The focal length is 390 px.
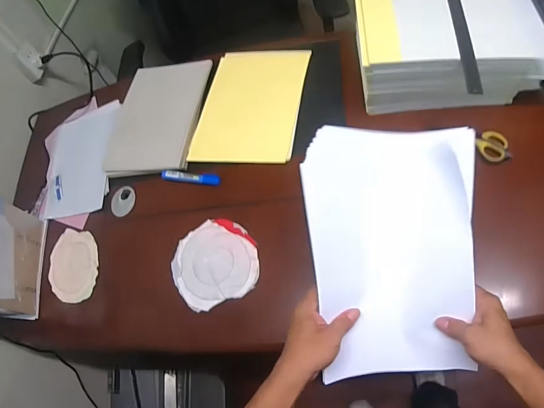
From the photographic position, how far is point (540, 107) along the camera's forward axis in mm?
634

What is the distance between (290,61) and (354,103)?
0.641ft

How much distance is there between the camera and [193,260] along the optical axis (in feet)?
2.317

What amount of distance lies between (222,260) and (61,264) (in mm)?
426

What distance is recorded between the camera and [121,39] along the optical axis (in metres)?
1.346

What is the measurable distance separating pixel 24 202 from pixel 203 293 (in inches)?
25.55

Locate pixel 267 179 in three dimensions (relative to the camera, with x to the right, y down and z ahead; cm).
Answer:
(-1.0, -4.5, 73.0)

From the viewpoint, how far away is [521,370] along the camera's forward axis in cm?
32.9

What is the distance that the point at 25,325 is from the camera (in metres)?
0.800

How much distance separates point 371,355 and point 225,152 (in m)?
0.482

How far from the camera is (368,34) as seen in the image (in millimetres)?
603

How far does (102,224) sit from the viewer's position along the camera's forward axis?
2.675 ft

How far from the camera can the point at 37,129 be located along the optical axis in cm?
104.9

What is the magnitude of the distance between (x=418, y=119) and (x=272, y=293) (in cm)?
41.8

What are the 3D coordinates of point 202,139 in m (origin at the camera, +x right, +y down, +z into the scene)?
(-0.148, -0.134, 0.802)

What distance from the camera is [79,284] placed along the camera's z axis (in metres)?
0.770

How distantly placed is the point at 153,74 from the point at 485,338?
35.01 inches

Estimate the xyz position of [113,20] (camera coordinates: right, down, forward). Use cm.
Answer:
(-64.8, -70.7, 132.3)
